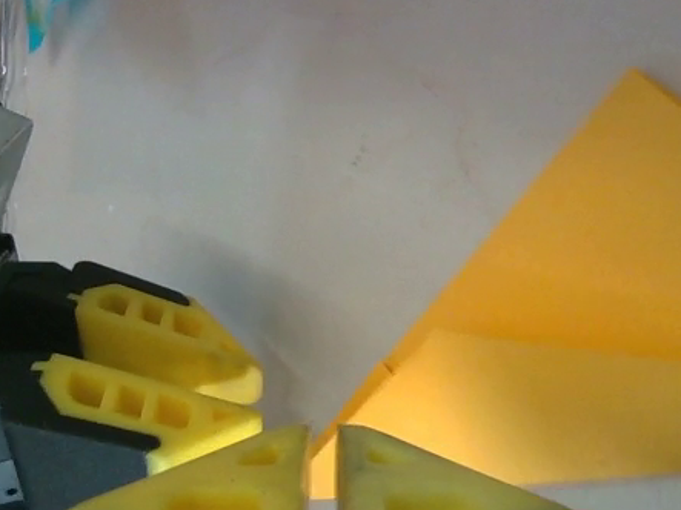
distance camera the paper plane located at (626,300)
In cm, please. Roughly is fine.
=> 13 cm.
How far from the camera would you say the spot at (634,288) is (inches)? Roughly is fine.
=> 5 in.
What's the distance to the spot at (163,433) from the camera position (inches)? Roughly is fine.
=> 6 in.
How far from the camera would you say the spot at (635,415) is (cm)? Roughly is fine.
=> 14 cm.
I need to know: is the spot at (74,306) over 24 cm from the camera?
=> No.
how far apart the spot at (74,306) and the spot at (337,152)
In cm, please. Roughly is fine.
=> 10 cm.
